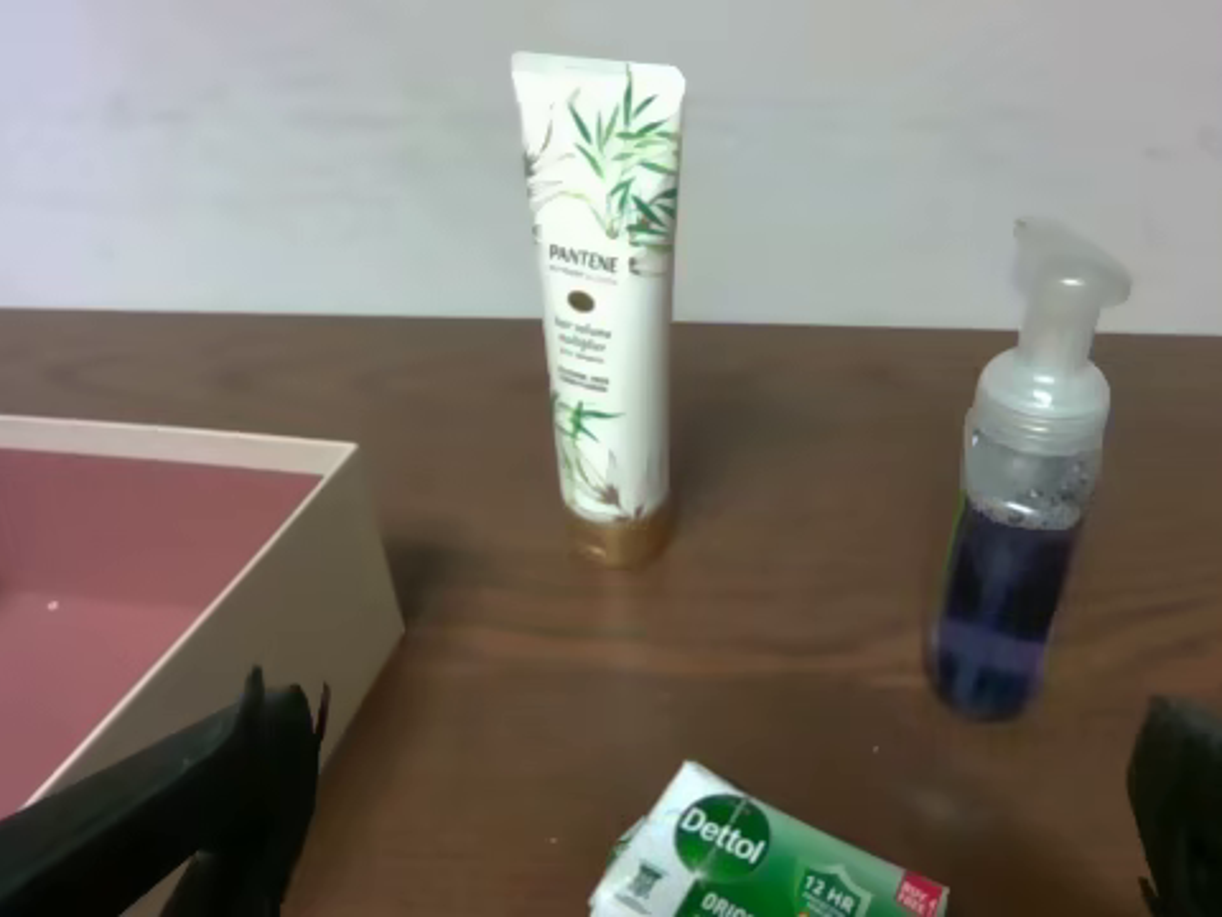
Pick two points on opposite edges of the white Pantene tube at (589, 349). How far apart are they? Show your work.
Actual size ~ 20.2 cm
Edge pixels: (583, 548), (598, 61)
Apparent size = sqrt((598 - 583)**2 + (548 - 61)**2) = 487 px
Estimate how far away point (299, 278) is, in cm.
60.7
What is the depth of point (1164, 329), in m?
0.60
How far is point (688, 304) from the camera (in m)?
0.61
